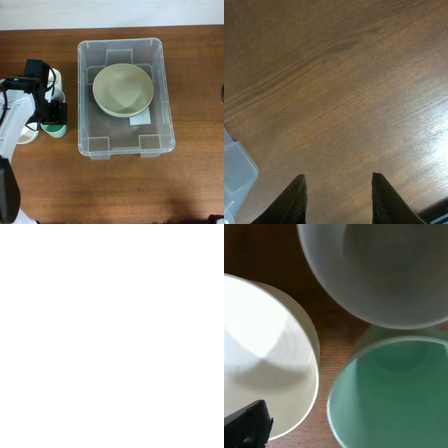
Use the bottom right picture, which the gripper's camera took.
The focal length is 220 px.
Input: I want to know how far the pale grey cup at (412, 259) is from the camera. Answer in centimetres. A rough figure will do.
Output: 15 cm
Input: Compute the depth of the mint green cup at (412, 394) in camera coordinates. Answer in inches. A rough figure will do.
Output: 6 in
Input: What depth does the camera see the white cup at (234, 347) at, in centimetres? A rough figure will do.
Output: 20 cm
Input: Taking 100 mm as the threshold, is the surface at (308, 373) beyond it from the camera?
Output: yes
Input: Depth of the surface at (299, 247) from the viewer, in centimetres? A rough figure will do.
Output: 16 cm
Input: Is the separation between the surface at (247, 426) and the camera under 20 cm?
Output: yes
